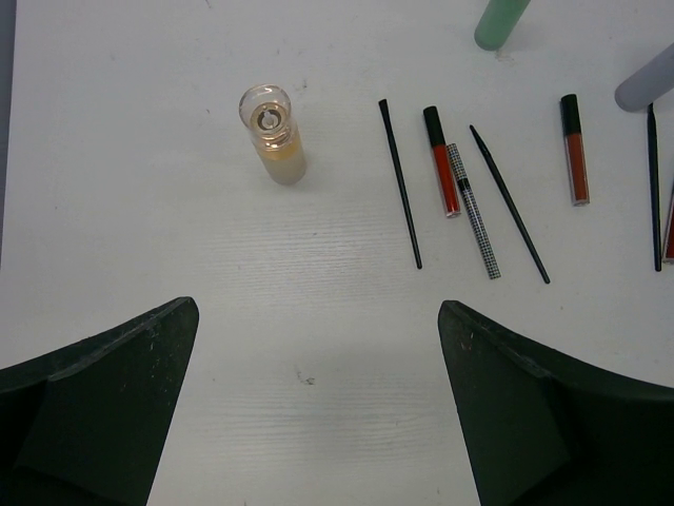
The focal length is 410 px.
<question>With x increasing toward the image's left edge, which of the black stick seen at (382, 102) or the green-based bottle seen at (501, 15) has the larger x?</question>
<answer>the black stick</answer>
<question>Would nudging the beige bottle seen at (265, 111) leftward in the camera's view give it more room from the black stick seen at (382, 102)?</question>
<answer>yes</answer>
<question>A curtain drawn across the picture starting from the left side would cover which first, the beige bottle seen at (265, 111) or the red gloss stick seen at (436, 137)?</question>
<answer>the beige bottle</answer>
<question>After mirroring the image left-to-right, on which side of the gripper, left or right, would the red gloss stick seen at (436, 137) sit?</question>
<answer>left</answer>
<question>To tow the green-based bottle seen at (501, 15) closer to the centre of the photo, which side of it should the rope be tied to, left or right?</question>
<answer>left</answer>
